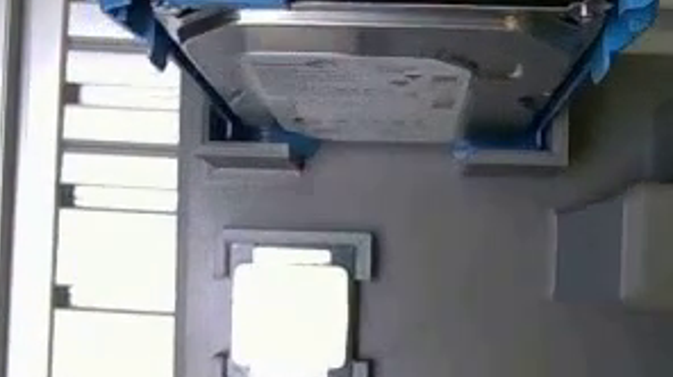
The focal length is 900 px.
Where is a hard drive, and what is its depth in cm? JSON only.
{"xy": [351, 35], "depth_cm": 20.1}
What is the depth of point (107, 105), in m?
0.35
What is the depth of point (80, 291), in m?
0.35
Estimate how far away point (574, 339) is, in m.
0.34
